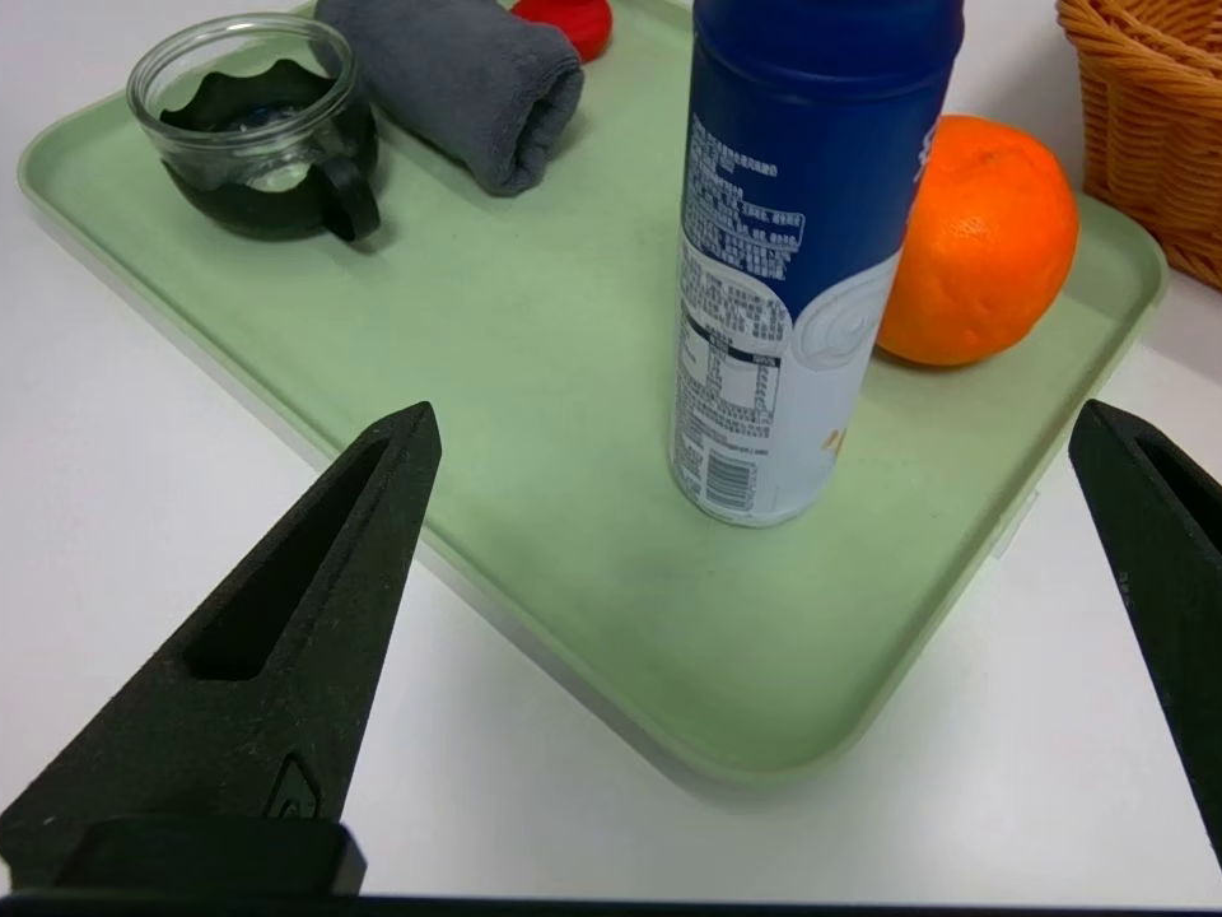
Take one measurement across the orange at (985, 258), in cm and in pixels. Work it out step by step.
True span ≈ 7.2 cm
Endpoints: (956, 367), (1021, 130)
Span in pixels = √((1021 - 956)² + (367 - 130)²) = 246 px
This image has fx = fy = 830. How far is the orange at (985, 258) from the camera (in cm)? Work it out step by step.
Distance = focal length · true span / span in pixels = 830 · 7.2 / 246 = 24.3 cm
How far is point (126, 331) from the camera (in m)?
0.29
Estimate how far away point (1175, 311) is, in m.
0.31
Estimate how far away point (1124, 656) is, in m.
0.23
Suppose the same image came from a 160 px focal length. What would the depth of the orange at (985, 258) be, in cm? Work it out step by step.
Distance = focal length · true span / span in pixels = 160 · 7.2 / 246 = 4.7 cm
